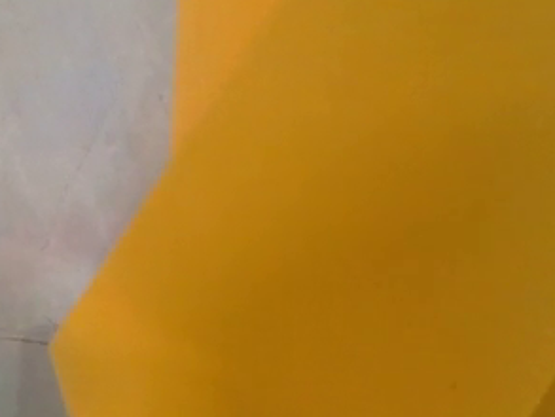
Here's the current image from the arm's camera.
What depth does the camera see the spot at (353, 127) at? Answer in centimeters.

8.1

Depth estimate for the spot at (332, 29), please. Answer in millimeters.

80

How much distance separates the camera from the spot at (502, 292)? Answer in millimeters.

76

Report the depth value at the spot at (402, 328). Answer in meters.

0.082

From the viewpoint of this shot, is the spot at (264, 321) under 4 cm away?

No

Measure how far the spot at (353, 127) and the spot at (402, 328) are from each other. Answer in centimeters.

2.2

